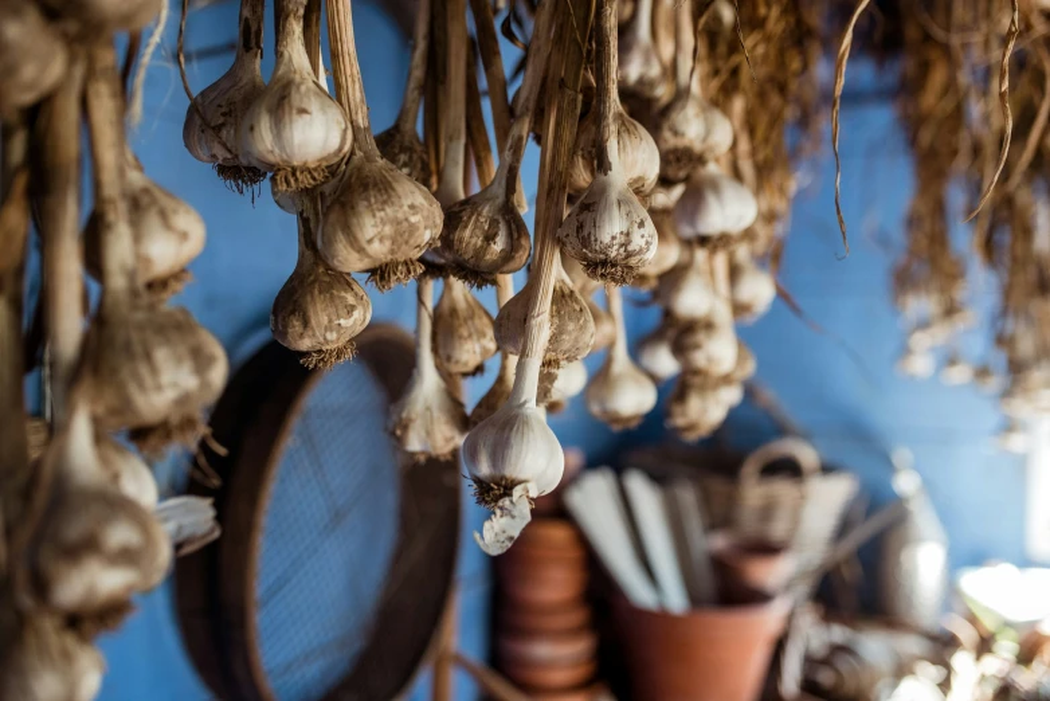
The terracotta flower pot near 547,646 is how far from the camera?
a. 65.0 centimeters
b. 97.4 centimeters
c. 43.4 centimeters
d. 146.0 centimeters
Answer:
d.
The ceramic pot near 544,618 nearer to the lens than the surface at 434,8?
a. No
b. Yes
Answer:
a.
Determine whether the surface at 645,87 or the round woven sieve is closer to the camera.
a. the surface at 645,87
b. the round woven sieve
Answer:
a.
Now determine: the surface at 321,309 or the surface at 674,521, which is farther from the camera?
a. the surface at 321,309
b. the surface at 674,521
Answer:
b.
